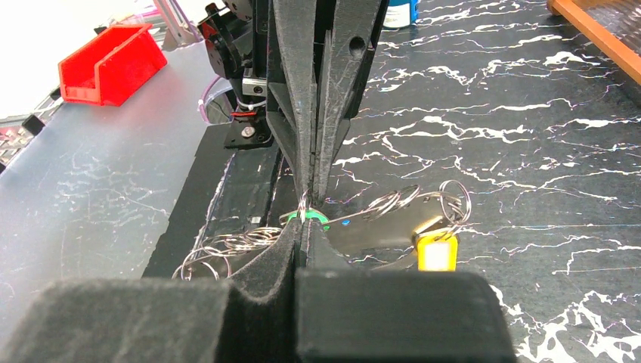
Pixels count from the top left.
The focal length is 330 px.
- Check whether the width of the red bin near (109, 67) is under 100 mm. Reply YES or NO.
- NO.
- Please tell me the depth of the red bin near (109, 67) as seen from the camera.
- Depth: 56.2 cm.
